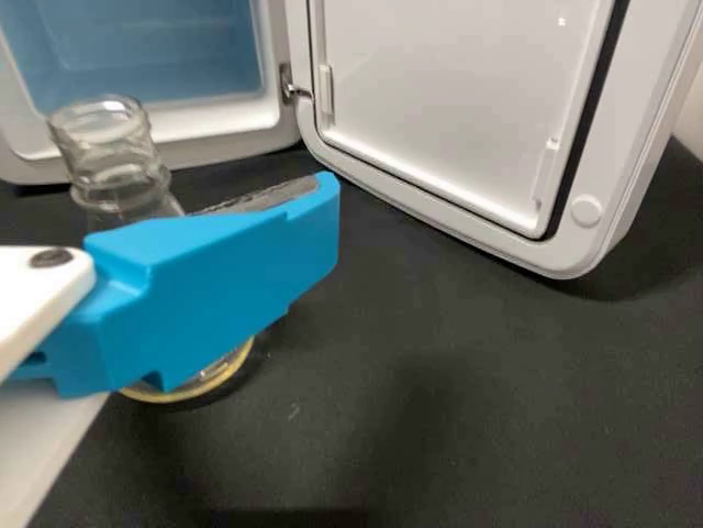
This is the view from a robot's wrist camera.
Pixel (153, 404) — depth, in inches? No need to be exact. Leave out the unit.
10
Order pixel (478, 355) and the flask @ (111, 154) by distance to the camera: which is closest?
flask @ (111, 154)
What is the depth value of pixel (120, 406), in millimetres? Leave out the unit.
244
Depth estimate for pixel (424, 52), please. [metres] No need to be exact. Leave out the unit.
0.29
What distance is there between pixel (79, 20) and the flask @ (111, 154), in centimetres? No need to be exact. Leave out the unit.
27
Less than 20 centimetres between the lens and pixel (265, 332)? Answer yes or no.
No.
